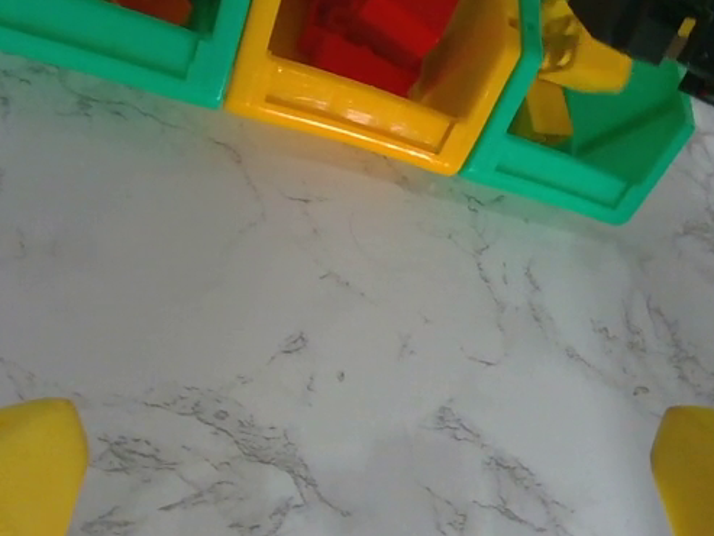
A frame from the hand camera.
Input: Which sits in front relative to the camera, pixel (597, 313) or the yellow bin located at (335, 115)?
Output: The yellow bin located at (335, 115)
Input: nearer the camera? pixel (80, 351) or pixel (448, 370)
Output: Pixel (80, 351)
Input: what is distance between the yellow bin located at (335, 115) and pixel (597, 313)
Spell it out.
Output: Twenty-one centimetres
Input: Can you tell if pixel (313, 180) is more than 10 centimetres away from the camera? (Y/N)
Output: Y
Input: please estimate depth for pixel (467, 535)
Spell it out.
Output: Twenty-eight centimetres
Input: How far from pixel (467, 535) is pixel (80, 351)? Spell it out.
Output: Twenty centimetres
